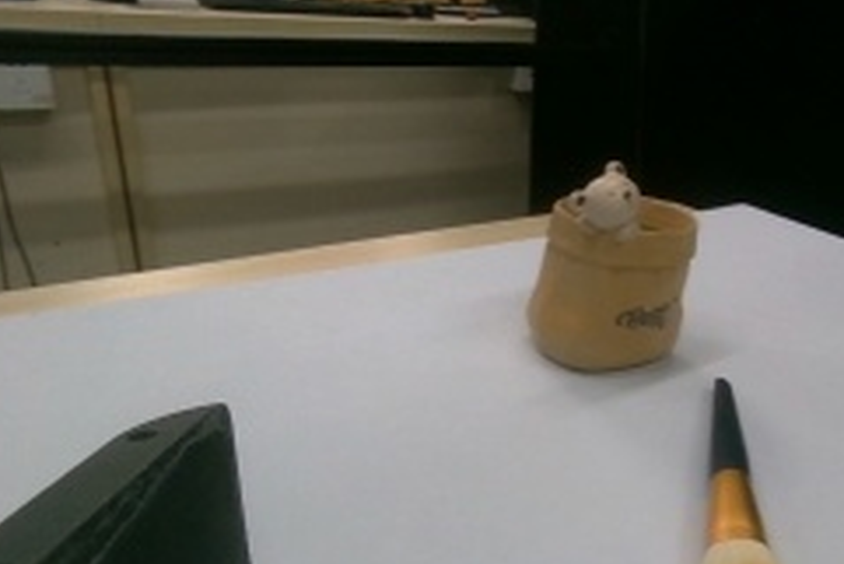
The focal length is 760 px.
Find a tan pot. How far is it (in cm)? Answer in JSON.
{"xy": [611, 282], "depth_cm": 37.2}
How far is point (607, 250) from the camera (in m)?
0.365
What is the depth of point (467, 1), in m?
2.060
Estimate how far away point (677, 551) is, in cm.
27.6
